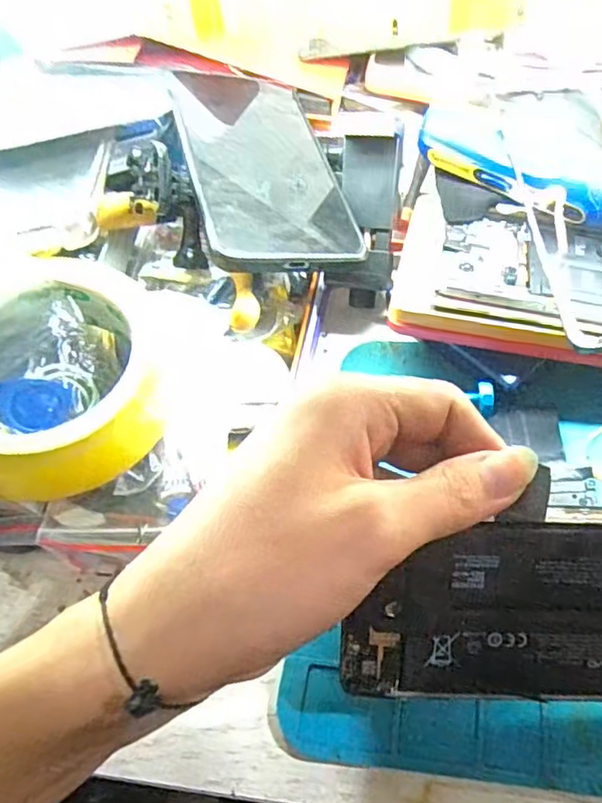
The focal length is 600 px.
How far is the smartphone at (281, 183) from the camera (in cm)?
31.8
